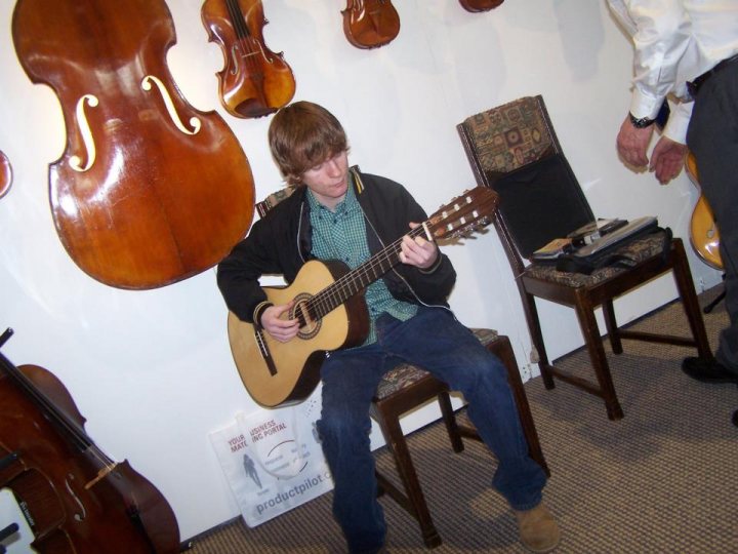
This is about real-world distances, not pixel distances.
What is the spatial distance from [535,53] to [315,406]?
1.80 meters

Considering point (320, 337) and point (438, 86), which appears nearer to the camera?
point (320, 337)

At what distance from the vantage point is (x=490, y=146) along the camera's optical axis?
2248 millimetres

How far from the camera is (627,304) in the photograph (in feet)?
8.64

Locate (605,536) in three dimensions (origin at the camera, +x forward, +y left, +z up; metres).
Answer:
(1.48, -0.64, -0.70)

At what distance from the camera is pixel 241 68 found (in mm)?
1899

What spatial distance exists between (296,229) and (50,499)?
1.09 m

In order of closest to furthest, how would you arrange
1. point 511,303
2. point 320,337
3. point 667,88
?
point 667,88
point 320,337
point 511,303

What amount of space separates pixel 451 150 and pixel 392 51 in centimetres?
47

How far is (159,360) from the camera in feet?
6.88

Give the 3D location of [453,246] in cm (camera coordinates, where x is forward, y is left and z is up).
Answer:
(238, -37, 13)

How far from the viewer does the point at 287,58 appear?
2109mm

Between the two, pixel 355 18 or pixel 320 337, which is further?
pixel 355 18

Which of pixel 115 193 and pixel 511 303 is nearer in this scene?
pixel 115 193

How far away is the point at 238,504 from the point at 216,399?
42 cm

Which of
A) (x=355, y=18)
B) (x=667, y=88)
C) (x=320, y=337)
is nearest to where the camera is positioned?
(x=667, y=88)

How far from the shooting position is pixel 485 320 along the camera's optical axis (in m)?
2.46

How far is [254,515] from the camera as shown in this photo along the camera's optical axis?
214 cm

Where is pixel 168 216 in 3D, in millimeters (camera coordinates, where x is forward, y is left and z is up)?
(1923, 705, 211)

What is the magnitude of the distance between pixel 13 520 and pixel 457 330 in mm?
1724

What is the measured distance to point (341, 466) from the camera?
5.13 feet

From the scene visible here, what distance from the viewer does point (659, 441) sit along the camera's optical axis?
177 cm

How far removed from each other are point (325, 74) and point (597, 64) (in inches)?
50.3
